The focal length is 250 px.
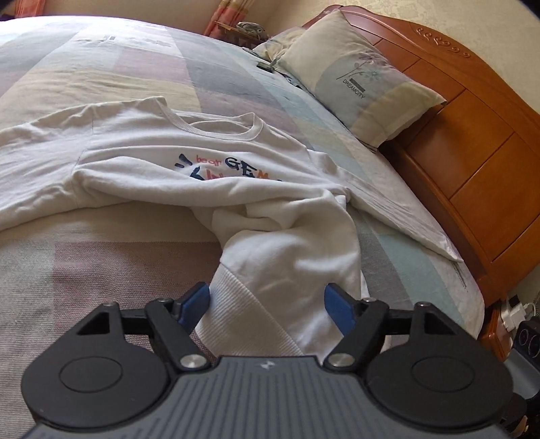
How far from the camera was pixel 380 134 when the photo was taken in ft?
2.466

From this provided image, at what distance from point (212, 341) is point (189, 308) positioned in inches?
1.49

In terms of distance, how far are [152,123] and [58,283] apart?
234 mm

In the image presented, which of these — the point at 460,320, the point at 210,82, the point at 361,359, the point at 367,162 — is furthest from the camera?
the point at 367,162

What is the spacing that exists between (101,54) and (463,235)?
110.8 cm

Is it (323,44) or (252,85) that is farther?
(323,44)

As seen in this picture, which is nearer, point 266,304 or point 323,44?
point 266,304

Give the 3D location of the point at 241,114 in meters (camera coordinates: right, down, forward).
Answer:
(-0.048, -0.206, 0.426)

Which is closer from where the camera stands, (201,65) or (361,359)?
(361,359)

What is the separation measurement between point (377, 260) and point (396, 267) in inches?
1.81

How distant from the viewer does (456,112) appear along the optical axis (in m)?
0.658

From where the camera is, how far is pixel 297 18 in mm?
1529

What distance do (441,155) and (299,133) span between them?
0.572 metres

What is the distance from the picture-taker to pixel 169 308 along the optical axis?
0.321ft

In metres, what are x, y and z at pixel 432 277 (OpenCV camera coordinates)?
(0.319, 0.096, 0.406)

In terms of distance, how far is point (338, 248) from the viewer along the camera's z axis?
6.93 inches

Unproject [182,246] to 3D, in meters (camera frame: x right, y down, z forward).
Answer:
(-0.071, 0.016, 0.202)

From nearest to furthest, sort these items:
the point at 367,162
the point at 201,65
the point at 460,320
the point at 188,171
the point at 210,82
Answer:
the point at 188,171 → the point at 460,320 → the point at 210,82 → the point at 201,65 → the point at 367,162

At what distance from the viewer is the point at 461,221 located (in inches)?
25.11

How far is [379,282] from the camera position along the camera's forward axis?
31.1cm

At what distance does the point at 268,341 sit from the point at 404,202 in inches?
24.12

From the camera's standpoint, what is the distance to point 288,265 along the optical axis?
149mm

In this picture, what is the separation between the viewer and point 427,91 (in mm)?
635
